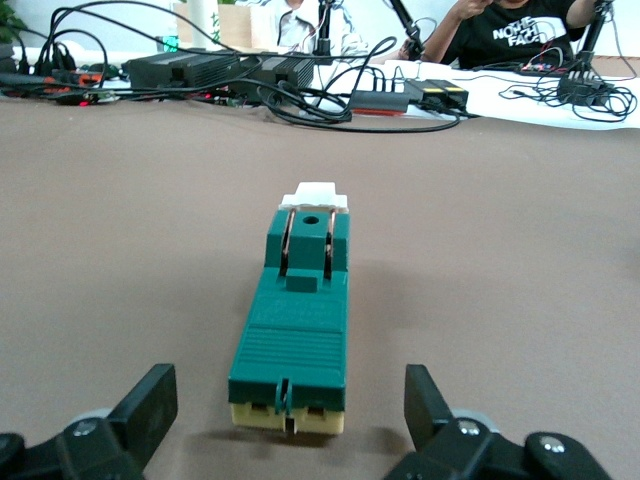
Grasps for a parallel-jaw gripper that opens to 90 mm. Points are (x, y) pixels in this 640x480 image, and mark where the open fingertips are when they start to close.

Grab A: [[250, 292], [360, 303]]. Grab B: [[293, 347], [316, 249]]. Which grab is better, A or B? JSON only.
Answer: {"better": "A", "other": "too_narrow"}

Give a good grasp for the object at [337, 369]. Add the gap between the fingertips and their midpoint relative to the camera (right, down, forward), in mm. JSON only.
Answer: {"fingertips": [[243, 291], [368, 300]], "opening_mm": 65, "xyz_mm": [-9, 27, 198]}

